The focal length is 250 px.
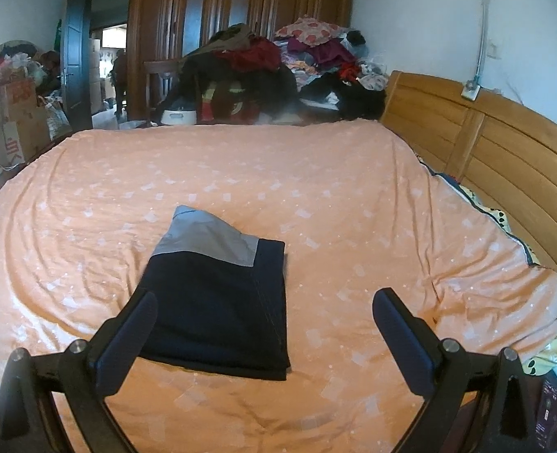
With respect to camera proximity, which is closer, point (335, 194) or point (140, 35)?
point (335, 194)

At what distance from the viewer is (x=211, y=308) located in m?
0.367

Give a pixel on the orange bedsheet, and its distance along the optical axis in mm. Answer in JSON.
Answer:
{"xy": [328, 191], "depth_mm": 755}

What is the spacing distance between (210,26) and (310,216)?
196.1 centimetres

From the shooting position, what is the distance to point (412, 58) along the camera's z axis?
3.512ft

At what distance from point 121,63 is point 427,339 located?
2545mm

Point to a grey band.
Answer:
(208, 238)

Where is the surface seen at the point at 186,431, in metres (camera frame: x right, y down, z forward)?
(-0.111, 0.261, 0.225)

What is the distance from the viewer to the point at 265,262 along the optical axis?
48.4 cm

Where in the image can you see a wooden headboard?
[491, 142]

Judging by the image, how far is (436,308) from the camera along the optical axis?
44.0cm

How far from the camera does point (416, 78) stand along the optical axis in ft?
3.501

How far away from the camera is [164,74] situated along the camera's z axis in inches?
65.99

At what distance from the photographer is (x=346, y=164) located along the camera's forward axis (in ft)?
2.901

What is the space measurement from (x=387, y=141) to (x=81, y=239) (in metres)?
1.120

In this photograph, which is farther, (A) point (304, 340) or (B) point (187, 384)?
(A) point (304, 340)

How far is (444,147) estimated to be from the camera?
0.908m

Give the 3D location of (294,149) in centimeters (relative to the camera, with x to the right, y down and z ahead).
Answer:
(7.1, -33.3, 105.2)

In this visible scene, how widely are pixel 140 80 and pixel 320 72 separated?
151.5cm

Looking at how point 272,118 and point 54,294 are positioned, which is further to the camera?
point 272,118
